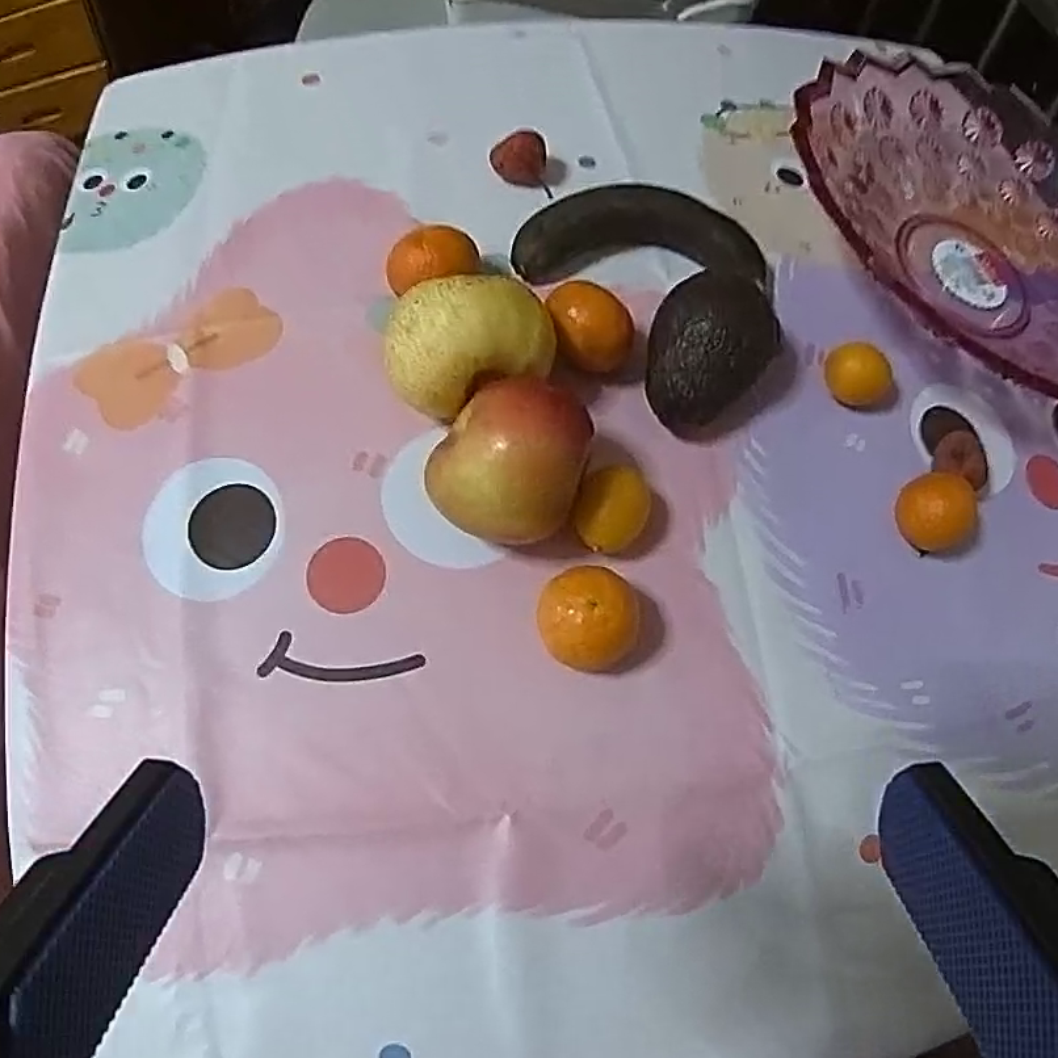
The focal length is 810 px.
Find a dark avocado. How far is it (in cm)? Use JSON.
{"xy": [716, 335], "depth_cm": 33.4}
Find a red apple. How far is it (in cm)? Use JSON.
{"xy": [504, 471], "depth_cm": 29.4}
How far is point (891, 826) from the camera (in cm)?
10.5
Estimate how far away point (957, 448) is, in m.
0.35
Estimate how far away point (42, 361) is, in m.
0.36
